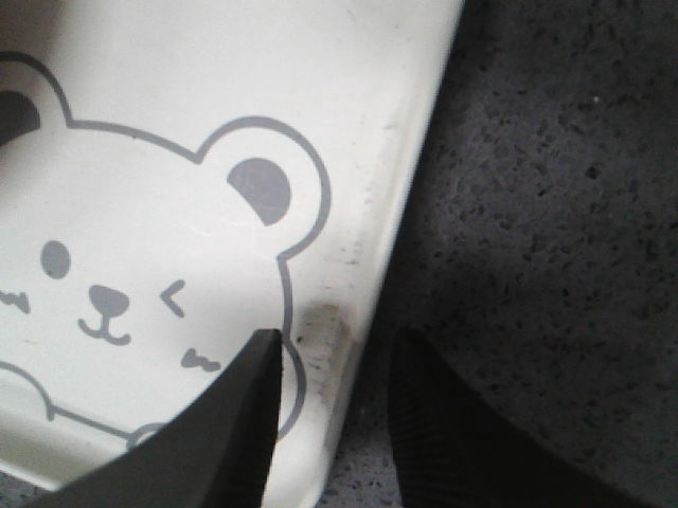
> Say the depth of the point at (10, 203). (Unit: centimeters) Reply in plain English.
The point at (10, 203) lies at roughly 14.3 centimeters from the camera.
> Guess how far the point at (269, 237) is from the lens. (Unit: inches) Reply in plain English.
The range from the camera to the point at (269, 237) is 5.1 inches.
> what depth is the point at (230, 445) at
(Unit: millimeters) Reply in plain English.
The point at (230, 445) sits 71 millimeters from the camera.
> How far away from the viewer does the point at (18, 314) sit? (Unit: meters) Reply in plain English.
Measured from the camera, the point at (18, 314) is 0.149 meters away.
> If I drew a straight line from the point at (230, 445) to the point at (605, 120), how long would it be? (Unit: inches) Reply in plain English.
Measured in 3D, the distance from the point at (230, 445) to the point at (605, 120) is 3.9 inches.
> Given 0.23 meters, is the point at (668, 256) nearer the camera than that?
yep
